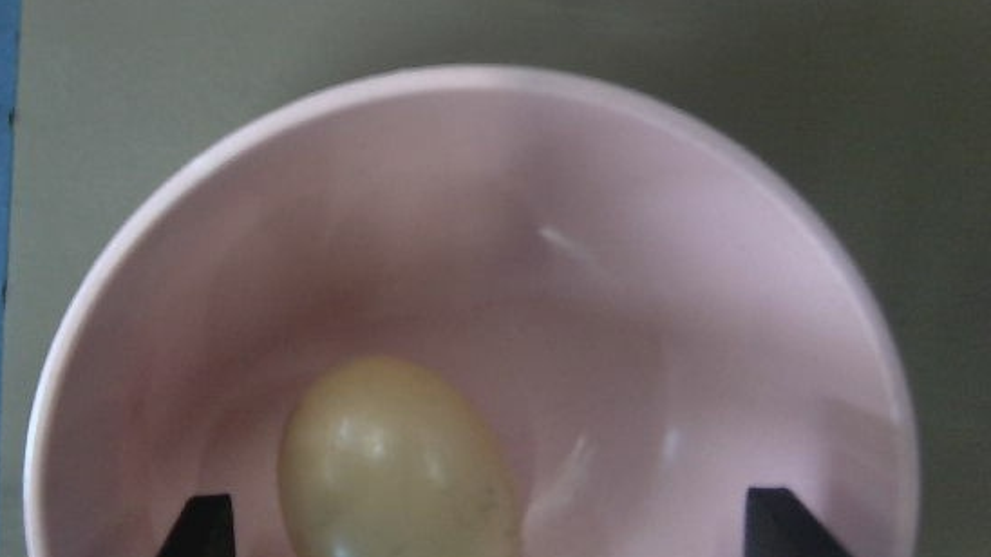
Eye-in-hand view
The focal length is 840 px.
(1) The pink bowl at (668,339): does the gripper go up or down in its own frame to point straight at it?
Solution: Move up.
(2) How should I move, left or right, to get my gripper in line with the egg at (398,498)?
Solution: Left!
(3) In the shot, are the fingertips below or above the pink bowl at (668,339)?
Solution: The fingertips appear below the pink bowl at (668,339) in the shot.
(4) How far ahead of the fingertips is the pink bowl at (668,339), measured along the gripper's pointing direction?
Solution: The pink bowl at (668,339): 9 mm.
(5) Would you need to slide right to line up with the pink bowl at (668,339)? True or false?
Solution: True.
